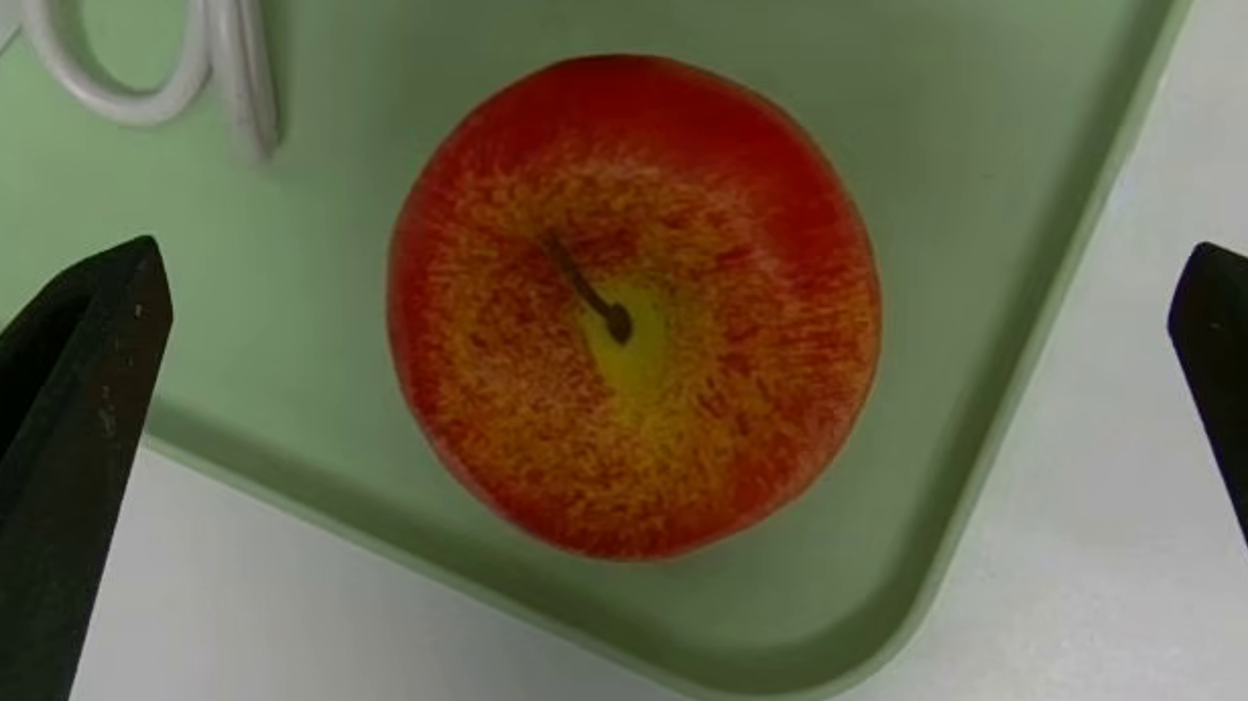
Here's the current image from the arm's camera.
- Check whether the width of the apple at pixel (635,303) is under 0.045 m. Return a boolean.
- False
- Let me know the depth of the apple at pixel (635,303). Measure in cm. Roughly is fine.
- Approximately 19 cm.
